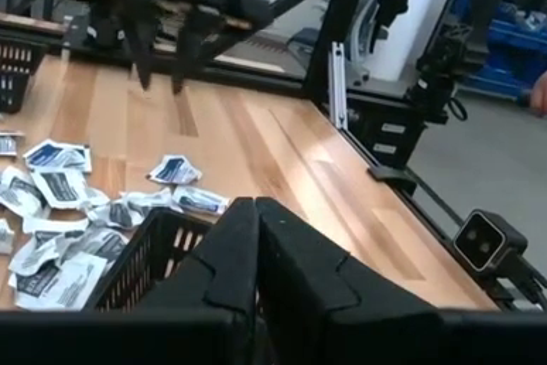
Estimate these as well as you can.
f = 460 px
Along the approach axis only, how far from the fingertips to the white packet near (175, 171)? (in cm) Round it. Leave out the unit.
32
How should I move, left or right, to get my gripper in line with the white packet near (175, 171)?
left
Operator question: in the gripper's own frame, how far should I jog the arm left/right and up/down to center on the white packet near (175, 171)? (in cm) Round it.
left by 5, then down by 13
